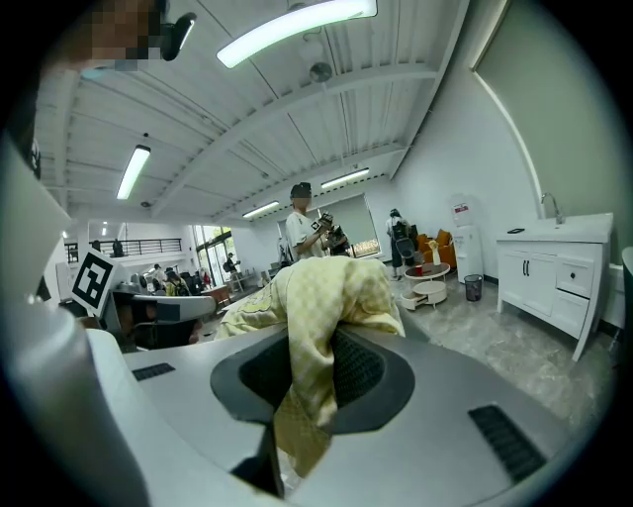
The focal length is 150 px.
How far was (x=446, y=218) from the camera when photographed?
218.6cm

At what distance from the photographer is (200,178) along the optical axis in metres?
2.172

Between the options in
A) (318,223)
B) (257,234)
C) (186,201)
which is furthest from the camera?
(257,234)

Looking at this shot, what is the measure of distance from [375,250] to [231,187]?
14.377ft

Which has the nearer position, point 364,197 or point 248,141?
point 248,141

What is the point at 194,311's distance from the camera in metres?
0.133

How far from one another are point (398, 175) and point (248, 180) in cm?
392.7

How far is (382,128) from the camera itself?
210.4 cm

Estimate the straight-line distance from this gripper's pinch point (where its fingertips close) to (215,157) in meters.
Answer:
2.440

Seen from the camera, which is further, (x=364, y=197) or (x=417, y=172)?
(x=364, y=197)

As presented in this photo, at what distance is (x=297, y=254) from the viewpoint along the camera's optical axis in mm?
1189

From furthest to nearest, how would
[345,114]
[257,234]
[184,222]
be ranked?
1. [257,234]
2. [184,222]
3. [345,114]

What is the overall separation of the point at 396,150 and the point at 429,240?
2.082 m

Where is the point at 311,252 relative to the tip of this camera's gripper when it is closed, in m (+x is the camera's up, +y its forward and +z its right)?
(0.047, 1.130, -0.044)

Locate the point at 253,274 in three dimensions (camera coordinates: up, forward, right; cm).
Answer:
(-88.9, 535.7, -239.8)

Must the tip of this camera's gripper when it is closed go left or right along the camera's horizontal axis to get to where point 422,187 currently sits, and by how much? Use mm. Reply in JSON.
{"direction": "right", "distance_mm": 2286}

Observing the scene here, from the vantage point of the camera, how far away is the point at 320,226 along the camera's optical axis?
1.125 metres

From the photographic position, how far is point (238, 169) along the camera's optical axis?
2.394 metres

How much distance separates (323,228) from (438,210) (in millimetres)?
2686

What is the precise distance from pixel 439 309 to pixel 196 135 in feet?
12.101

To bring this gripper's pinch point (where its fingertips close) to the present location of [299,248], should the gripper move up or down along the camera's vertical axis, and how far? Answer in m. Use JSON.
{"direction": "up", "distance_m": 0.078}

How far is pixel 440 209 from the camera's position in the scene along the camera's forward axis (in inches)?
90.78

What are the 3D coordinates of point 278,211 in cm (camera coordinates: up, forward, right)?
(134.7, 486.5, -130.8)

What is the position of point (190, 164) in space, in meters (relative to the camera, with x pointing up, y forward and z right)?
(1.302, 1.656, -1.908)

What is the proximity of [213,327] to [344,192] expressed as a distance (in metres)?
5.073

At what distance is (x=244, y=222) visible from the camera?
490.9 cm
